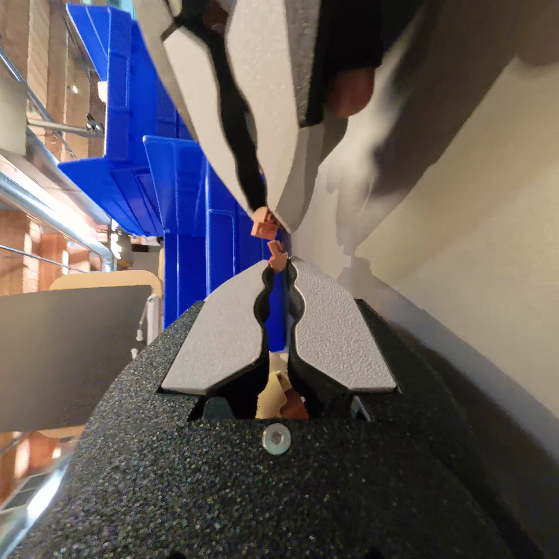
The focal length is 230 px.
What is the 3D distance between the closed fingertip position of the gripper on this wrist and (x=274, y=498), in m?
0.113

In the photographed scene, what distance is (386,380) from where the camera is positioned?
6.5 cm

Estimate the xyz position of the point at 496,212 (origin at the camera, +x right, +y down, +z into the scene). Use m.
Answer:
(0.073, -0.023, 0.079)

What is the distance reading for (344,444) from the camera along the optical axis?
0.160 feet

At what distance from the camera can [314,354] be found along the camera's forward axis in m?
0.072

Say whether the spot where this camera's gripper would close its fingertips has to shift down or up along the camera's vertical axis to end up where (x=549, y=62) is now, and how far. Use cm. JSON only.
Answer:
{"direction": "up", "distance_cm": 5.3}

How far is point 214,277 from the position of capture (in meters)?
0.202

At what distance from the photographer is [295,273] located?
112mm

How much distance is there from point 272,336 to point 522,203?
19.2 cm

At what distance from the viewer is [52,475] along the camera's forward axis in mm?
3288

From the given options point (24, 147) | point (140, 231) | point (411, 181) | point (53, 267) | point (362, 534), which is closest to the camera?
point (362, 534)

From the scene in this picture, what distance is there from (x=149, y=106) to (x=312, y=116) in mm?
320

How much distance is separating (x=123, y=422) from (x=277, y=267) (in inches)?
3.28

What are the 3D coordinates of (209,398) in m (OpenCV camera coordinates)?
(-0.018, 0.031, 0.061)

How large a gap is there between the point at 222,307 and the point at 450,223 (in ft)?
0.315

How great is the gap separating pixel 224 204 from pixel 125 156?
0.164 meters

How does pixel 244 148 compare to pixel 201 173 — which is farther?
pixel 201 173

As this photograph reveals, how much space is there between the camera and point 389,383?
0.212ft

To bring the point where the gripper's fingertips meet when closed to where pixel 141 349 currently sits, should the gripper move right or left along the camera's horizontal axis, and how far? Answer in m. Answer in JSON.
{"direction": "left", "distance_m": 0.306}

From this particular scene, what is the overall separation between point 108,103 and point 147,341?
0.430 metres

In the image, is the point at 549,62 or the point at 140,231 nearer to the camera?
the point at 549,62

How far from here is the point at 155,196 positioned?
0.352 metres

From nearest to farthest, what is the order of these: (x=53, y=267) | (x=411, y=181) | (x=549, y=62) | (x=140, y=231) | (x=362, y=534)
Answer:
1. (x=362, y=534)
2. (x=549, y=62)
3. (x=411, y=181)
4. (x=140, y=231)
5. (x=53, y=267)

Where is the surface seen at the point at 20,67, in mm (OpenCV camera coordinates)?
(-3786, -3097, 3425)

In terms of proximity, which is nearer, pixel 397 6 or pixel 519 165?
pixel 519 165

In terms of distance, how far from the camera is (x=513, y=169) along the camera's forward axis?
7.5 centimetres

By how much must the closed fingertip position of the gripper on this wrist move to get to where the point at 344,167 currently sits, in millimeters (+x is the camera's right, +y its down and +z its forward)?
(43, -63, 9)
